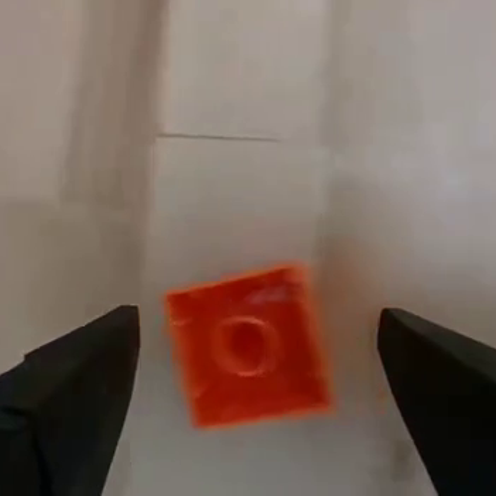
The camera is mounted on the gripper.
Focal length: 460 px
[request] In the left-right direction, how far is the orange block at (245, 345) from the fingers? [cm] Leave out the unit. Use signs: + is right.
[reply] -0.6
